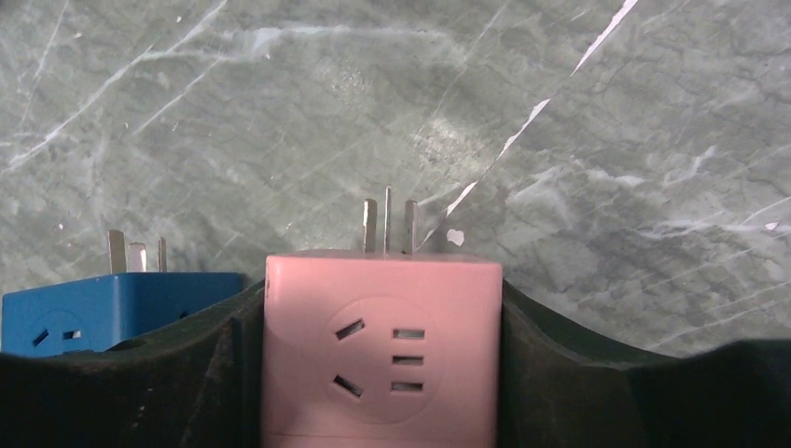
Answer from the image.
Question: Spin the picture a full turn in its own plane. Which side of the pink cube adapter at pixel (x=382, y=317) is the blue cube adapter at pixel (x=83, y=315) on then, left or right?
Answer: left

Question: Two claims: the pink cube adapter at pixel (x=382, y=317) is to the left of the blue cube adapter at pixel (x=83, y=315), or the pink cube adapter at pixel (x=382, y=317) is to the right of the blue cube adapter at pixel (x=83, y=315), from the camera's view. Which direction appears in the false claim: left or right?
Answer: left

